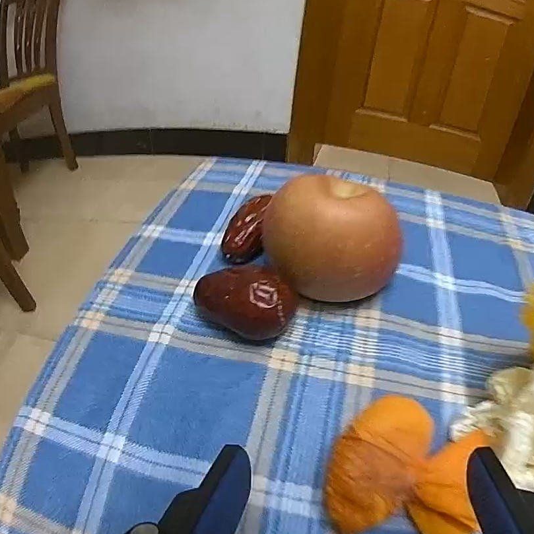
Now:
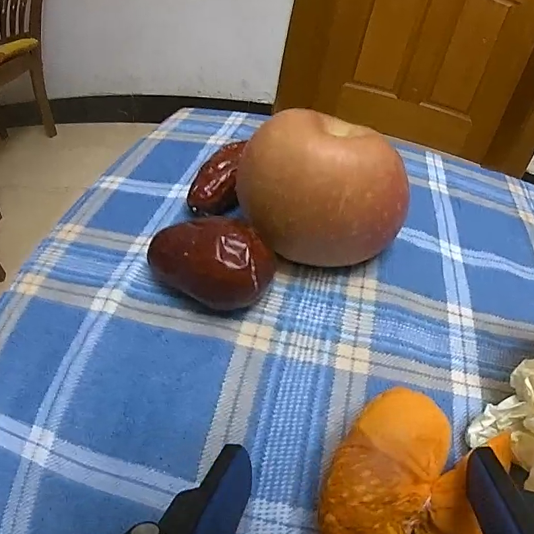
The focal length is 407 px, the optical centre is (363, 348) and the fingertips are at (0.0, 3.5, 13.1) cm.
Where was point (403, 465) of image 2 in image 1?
[387, 452]
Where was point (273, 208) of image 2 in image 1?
[292, 260]
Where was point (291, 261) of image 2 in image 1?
[310, 299]
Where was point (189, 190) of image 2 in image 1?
[221, 239]
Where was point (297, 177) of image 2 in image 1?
[309, 234]
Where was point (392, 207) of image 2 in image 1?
[388, 253]
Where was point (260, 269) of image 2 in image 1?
[285, 307]
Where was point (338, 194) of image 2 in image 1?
[342, 247]
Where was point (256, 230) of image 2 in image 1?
[280, 277]
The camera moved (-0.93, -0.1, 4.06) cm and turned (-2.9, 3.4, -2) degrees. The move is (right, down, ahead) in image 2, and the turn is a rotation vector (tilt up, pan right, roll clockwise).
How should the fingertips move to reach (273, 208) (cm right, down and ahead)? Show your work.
Same point in image 1: (292, 260)
Lens distortion: too large to triangulate
Estimated depth ≈ 14.4 cm
Right of the camera ≈ -3.4 cm
Down from the camera ≈ -5.2 cm
Offset = (right, down, depth) - fingertips = (-3.4, -5.2, 14.4) - (0.0, 3.5, 13.1) = (-3.4, -8.7, 1.3) cm
Between the fingers? no
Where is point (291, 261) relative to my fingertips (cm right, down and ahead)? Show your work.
Same point in image 1: (310, 299)
Lens distortion: too large to triangulate
Estimated depth ≈ 17.7 cm
Right of the camera = (x - centre x) · depth / focal length = (291 - 363) · 17.7 / 407 = -3.1 cm
Down from the camera = (y - centre y) · depth / focal length = (261 - 348) · 17.7 / 407 = -3.8 cm
Offset = (right, down, depth) - fingertips = (-3.1, -3.8, 17.7) - (0.0, 3.5, 13.1) = (-3.1, -7.3, 4.6) cm
Between the fingers? no
